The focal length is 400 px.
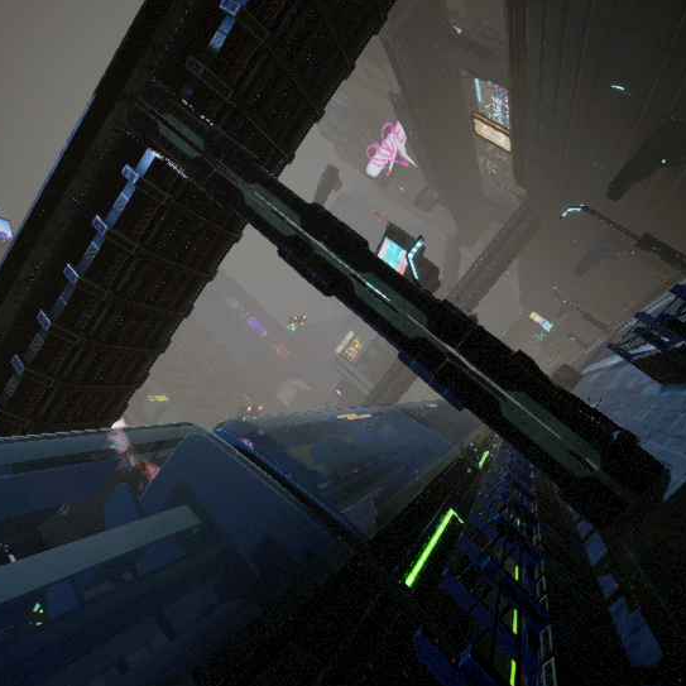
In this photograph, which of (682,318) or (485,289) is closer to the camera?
(682,318)

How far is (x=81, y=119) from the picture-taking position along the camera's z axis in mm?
9057

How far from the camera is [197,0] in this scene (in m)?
8.79

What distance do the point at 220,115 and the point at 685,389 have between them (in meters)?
10.6

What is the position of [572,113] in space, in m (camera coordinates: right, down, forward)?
(11.77, -11.64, 20.45)

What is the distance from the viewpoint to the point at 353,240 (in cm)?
686

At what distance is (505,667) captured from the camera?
4.78 meters

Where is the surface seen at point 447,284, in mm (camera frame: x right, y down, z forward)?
(16201, -8671, 61232)

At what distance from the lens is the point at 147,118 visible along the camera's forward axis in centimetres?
936

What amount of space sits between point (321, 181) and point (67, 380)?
132ft

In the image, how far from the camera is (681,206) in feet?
67.6

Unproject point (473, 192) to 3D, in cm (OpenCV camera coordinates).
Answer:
(1719, -1947, 5282)

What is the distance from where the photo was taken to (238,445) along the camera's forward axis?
5.61 metres

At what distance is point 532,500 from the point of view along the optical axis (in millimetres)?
5972

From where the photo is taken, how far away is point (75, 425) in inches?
453

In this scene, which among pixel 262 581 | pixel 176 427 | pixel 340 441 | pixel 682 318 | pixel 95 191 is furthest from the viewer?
pixel 176 427

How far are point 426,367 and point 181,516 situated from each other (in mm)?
3811

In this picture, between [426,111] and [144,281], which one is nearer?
[144,281]

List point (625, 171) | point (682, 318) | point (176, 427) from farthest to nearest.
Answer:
point (176, 427) > point (625, 171) > point (682, 318)

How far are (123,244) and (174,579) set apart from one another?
7907 millimetres

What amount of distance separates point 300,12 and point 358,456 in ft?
30.2

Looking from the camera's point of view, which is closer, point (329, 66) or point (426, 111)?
point (329, 66)

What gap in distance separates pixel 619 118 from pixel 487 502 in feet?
67.0
